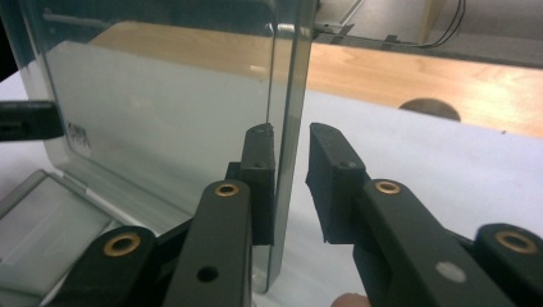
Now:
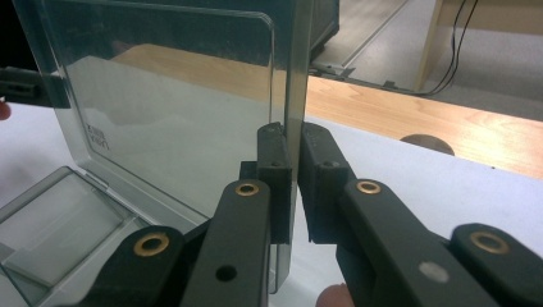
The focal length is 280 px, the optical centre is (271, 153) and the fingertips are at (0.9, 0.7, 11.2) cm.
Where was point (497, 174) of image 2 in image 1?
[508, 140]
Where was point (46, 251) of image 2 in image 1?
[31, 261]
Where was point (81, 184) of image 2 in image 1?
[58, 188]
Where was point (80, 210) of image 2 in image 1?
[59, 217]
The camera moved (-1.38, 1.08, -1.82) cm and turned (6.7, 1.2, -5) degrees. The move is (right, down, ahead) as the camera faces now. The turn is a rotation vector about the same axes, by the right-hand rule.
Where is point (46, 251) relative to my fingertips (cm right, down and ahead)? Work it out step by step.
In image 1: (31, 261)
Lens distortion: small
With the camera's turn undone = (31, 261) rotated by (-6.7, -1.2, 5) degrees = (-3, 279)
Disparity in x = -3 − 46 = -49 px
Pixels from centre = -3 − 271 = -274 px
Depth = (focal length × move right − pixels from centre × move ahead) / disparity = (280 × (-1.38) − (-274) × (-1.82)) / (-49) = (-386.4 − 498.68) / (-49) = -885.08 / (-49) = 18.1 cm
Right of the camera ≈ -14.7 cm
Down from the camera ≈ 6.4 cm
Offset = (right, down, depth) − fingertips = (-14.7, 6.4, 18.1) − (0.9, 0.7, 11.2) = (-15.6, 5.7, 6.9) cm
Between the fingers? no
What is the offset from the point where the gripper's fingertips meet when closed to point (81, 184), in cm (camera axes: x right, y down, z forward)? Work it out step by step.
In image 1: (58, 188)
Lens distortion: small
With the camera's turn undone = (58, 188) rotated by (-6.7, -1.2, 5) degrees = (41, 203)
Disparity in x = 41 − 81 = -40 px
Pixels from centre = 41 − 271 = -230 px
Depth = (focal length × move right − pixels from centre × move ahead) / disparity = (280 × (-1.38) − (-230) × (-1.82)) / (-40) = (-386.4 − 418.6) / (-40) = -805 / (-40) = 20.1 cm
Right of the camera ≈ -13.8 cm
Down from the camera ≈ 2.3 cm
Offset = (right, down, depth) − fingertips = (-13.8, 2.3, 20.1) − (0.9, 0.7, 11.2) = (-14.7, 1.6, 8.9) cm
Between the fingers? no
